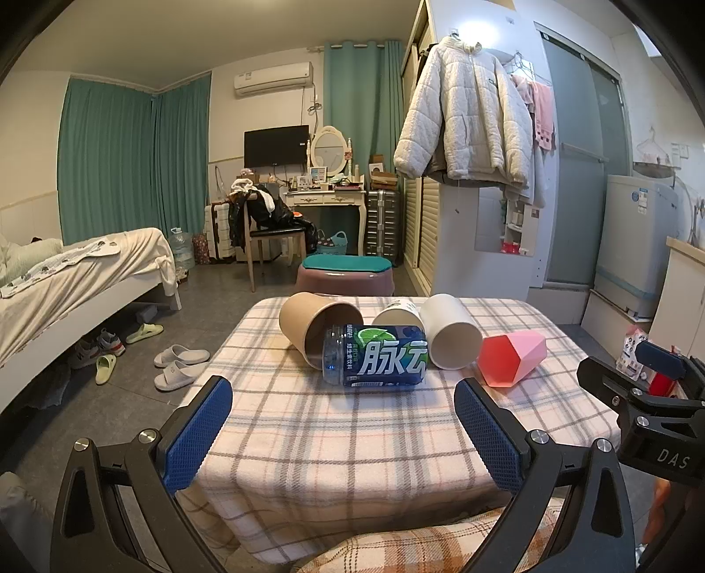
Looking at this photo, what's the depth of the point at <153, 202>?
It's about 2.85 meters away.
What depth does the camera see the point at <179, 437> at?
Depth: 0.06 meters.
Of the point at <239, 103> and the point at <278, 489>, which is a longer way from the camera?
The point at <239, 103>, by depth.
